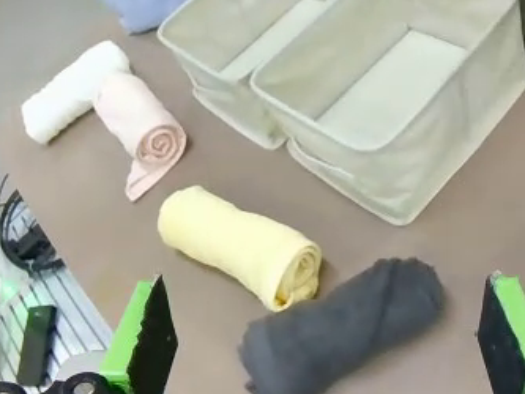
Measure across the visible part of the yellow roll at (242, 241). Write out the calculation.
Physical span ≈ 7.3 cm
Endpoints: (224, 271), (259, 217)
Span in pixels = √((259 - 224)² + (271 - 217)²) = 64 px
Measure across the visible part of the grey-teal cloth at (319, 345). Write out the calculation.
Physical span ≈ 20.9 cm
Endpoints: (251, 380), (440, 285)
Span in pixels = √((440 - 251)² + (380 - 285)²) = 212 px
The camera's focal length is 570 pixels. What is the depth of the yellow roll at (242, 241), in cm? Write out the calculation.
Depth = focal length · physical span / span in pixels = 570 · 7.3 / 64 = 65.0 cm
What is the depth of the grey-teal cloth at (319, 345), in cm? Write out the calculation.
Depth = focal length · physical span / span in pixels = 570 · 20.9 / 212 = 56.2 cm
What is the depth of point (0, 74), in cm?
300.4
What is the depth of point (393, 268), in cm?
55.4
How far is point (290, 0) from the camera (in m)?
0.96
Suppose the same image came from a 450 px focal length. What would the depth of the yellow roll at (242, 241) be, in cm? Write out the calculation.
Depth = focal length · physical span / span in pixels = 450 · 7.3 / 64 = 51.3 cm
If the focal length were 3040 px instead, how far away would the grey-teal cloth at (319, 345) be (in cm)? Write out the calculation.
Depth = focal length · physical span / span in pixels = 3040 · 20.9 / 212 = 299.7 cm
